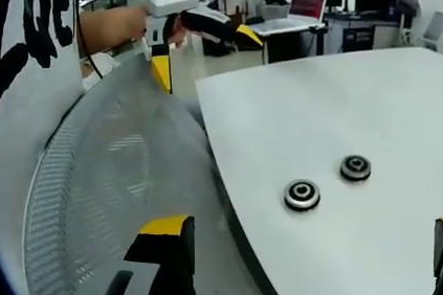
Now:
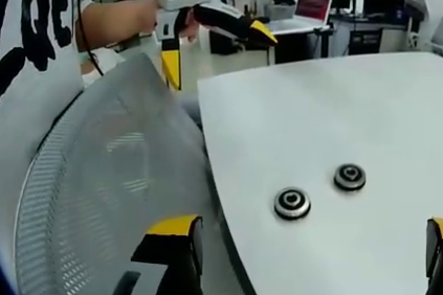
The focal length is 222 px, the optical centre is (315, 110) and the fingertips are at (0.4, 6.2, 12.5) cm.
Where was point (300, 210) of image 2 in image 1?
[310, 201]
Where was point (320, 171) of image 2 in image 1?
[326, 163]
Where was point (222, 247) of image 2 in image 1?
[230, 243]
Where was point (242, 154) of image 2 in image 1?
[247, 150]
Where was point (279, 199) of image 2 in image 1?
[289, 191]
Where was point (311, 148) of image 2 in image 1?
[315, 141]
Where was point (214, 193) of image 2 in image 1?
[220, 188]
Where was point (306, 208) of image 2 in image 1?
[316, 199]
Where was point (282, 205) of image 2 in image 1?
[292, 197]
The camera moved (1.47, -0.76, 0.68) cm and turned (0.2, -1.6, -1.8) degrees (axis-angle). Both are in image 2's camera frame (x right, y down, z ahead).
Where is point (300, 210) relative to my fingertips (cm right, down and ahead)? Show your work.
Same point in image 1: (310, 201)
Lens distortion: too large to triangulate
Depth: about 23.2 cm
Right of the camera: about -1.7 cm
Down from the camera: about 11.2 cm
Offset = (right, down, depth) - fingertips = (-1.7, 11.2, 23.2) - (0.4, 6.2, 12.5) = (-2.1, 5.0, 10.7) cm
Would closing now pinch that exact spot? no
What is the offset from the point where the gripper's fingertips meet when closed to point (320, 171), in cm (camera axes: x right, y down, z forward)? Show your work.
Same point in image 1: (326, 163)
Lens distortion: too large to triangulate
Depth: about 31.5 cm
Right of the camera: about 0.9 cm
Down from the camera: about 8.8 cm
Offset = (right, down, depth) - fingertips = (0.9, 8.8, 31.5) - (0.4, 6.2, 12.5) = (0.5, 2.6, 19.0) cm
Would closing now pinch that exact spot? no
